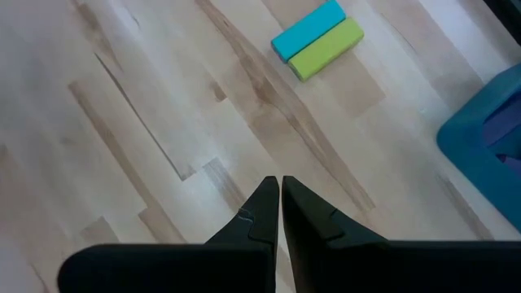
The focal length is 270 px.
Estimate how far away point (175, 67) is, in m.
0.28
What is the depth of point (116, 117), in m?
0.28
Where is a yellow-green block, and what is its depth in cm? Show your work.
Pixel: (312, 59)
Edge pixels: (295, 71), (358, 25)
Size in the image = √((358 − 295)² + (71 − 25)²) = 78 px
Actual size ≈ 7.8 cm
Depth = focal length × actual size / size in the image = 270 × 7.8 / 78 = 27.0 cm
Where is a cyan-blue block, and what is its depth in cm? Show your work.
Pixel: (321, 20)
Edge pixels: (301, 19), (315, 39)
Size in the image = √((315 − 301)² + (39 − 19)²) = 24 px
Actual size ≈ 2.4 cm
Depth = focal length × actual size / size in the image = 270 × 2.4 / 24 = 27.0 cm
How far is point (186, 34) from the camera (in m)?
0.28
